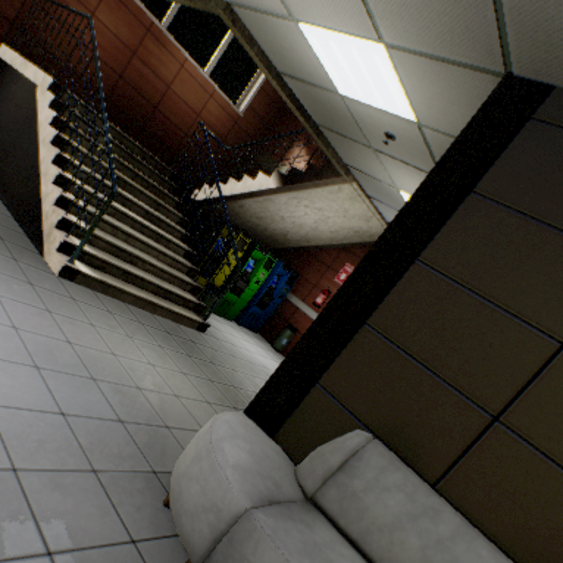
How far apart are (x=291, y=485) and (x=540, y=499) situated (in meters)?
1.23

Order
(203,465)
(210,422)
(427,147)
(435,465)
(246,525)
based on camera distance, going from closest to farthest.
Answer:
(246,525)
(203,465)
(435,465)
(210,422)
(427,147)

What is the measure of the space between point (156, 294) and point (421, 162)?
3.74 meters

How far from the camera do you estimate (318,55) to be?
15.4 ft

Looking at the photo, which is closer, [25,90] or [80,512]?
[80,512]

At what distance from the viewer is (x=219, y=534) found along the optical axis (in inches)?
83.5

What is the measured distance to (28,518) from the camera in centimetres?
190

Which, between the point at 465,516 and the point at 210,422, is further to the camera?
the point at 210,422

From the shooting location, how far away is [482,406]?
2627mm

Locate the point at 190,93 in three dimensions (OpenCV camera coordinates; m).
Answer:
(-2.07, -4.04, 10.76)

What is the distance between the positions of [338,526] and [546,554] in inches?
38.1

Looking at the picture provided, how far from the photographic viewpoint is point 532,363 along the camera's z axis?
8.52 ft

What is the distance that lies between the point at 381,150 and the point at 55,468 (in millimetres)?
4932

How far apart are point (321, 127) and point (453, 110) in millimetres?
2769

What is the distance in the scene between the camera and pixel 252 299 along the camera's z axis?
9.93 m

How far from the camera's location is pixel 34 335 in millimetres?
3477

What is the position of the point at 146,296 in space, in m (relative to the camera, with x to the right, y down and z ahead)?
(-1.84, 0.22, 6.16)

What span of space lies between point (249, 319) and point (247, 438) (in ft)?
24.1

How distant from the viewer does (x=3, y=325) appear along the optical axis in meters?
3.30

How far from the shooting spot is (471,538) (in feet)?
7.55

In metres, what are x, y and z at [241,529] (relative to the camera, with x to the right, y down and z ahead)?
(-0.19, 1.18, 2.08)

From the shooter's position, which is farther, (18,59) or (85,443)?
(18,59)

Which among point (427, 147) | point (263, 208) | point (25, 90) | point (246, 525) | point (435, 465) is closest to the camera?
point (246, 525)
